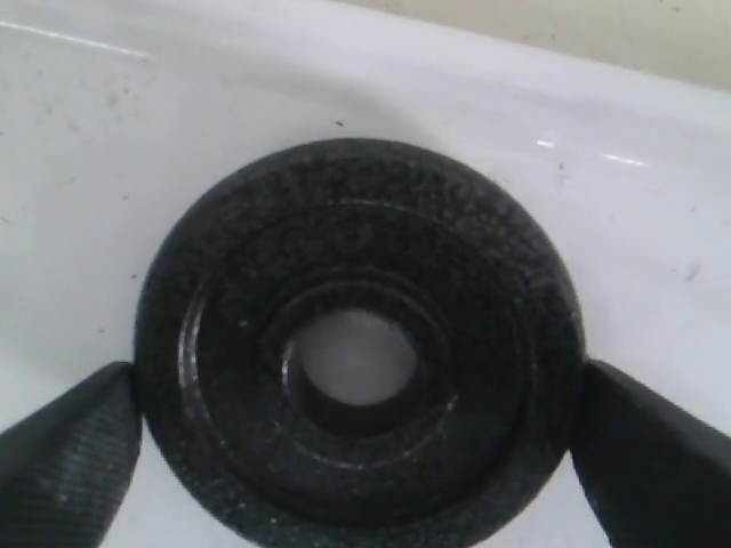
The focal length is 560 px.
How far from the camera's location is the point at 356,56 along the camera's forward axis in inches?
4.04

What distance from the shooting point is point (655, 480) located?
9.1cm

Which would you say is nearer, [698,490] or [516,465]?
[698,490]

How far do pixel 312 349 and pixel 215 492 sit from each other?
3.2cm

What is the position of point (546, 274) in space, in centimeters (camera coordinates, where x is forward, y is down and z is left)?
(10.1, 0.4, -3.3)

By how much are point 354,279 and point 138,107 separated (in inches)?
2.16

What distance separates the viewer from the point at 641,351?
119 millimetres

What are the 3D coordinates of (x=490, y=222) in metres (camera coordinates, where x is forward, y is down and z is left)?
(0.099, -0.005, -0.022)

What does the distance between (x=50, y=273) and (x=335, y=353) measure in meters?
0.064

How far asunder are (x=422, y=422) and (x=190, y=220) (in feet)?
0.189

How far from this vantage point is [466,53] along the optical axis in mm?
103

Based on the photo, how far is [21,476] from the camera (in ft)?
0.262

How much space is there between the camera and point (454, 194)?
0.099 m

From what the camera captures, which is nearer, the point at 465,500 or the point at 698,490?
the point at 698,490

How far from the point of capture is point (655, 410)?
0.309ft

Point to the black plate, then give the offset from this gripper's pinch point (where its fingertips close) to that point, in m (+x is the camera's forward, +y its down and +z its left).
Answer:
(344, 218), offset (-0.020, -0.038, 0.003)

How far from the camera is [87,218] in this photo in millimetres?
118
